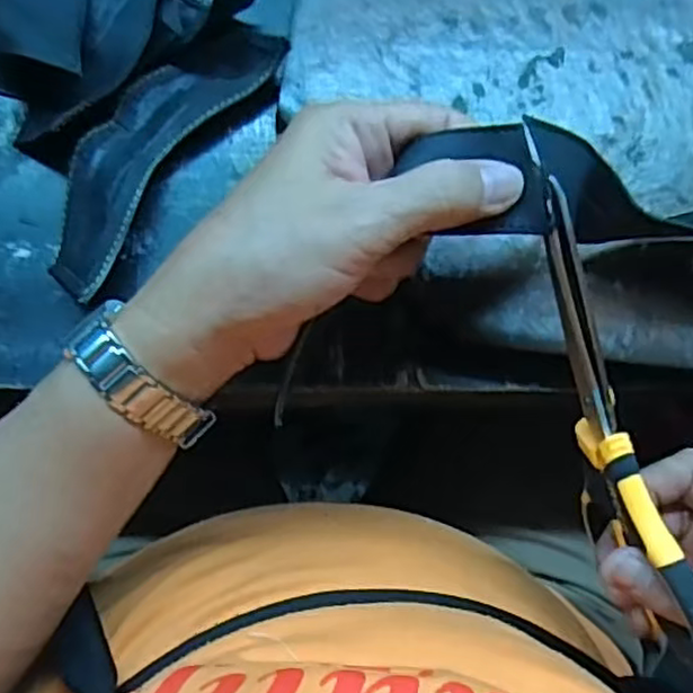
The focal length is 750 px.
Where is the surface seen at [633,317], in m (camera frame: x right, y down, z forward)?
(0.123, -0.011, 0.330)

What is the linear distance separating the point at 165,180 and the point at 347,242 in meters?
0.130

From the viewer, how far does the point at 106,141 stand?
322mm

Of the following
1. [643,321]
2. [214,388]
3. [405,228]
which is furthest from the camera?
[643,321]

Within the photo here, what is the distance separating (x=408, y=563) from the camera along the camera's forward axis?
0.347m

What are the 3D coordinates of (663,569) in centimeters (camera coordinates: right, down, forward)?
(11.6, 8.3, 27.1)

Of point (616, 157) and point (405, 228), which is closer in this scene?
point (405, 228)

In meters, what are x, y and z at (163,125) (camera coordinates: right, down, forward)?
(-0.078, -0.092, 0.328)

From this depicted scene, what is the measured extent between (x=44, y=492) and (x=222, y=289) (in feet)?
0.317

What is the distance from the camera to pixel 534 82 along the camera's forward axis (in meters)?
0.342

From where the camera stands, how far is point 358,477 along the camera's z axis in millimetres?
1047

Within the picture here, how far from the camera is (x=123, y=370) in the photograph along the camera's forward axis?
0.801 feet

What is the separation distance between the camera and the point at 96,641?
30.7 cm

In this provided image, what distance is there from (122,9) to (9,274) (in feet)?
0.390

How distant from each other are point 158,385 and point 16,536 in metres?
0.075

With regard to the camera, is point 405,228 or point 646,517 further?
point 646,517

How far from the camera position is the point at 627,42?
1.151 ft

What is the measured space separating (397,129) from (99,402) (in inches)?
5.37

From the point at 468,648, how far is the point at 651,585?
72 millimetres

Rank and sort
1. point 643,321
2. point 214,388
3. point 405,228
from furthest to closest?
1. point 643,321
2. point 214,388
3. point 405,228

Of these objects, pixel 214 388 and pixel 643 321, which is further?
pixel 643 321

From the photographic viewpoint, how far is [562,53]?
0.345m

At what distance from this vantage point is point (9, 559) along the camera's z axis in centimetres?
25.3
